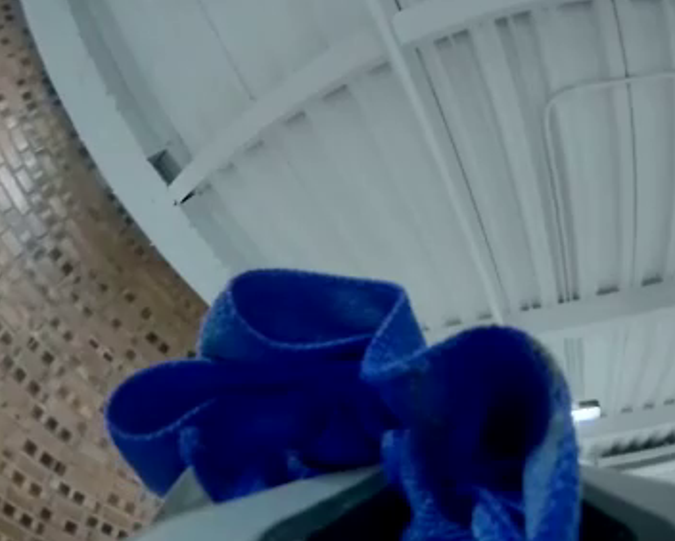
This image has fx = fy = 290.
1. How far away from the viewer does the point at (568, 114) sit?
0.88 m.
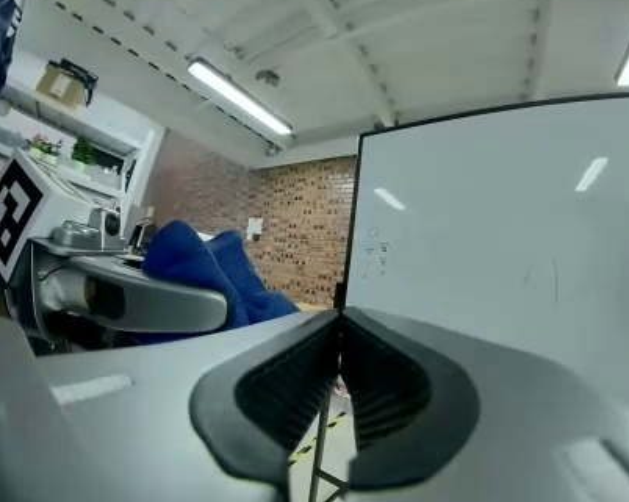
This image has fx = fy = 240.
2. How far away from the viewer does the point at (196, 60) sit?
1.36 m.
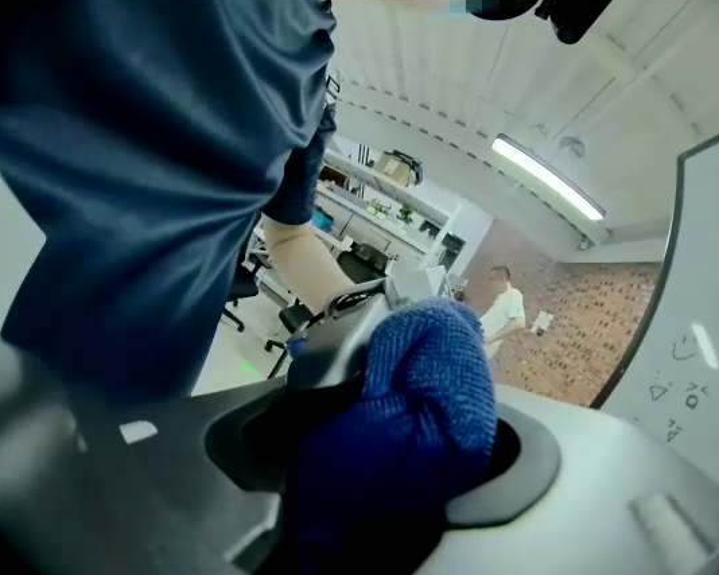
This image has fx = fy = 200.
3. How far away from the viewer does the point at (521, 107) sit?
0.98 m.
